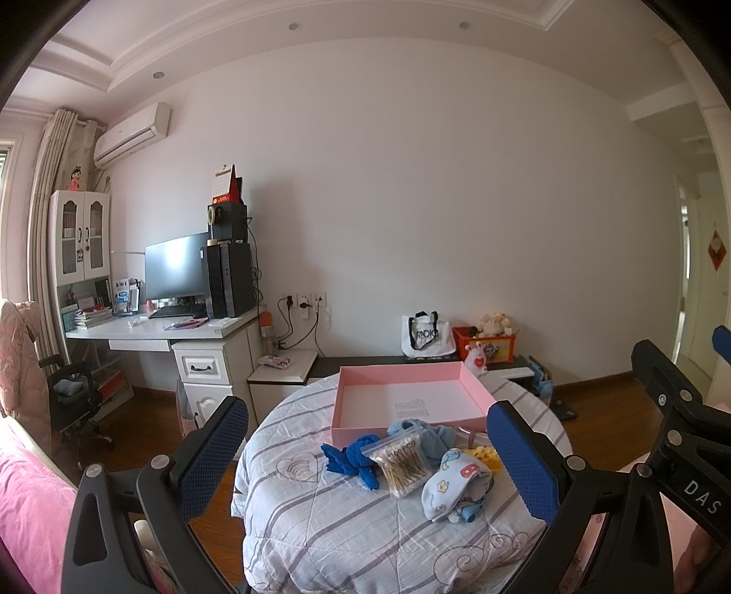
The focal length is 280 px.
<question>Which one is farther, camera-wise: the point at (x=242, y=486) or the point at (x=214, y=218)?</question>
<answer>the point at (x=214, y=218)</answer>
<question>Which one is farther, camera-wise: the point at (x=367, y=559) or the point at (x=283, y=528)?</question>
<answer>the point at (x=283, y=528)</answer>
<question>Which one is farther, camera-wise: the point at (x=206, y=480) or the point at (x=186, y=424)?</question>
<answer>the point at (x=186, y=424)</answer>
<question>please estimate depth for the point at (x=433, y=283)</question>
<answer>158.9 cm</answer>
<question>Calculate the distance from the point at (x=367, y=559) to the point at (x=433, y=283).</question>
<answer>151.7 cm</answer>
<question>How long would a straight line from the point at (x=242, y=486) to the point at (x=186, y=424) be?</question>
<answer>143.0 cm</answer>
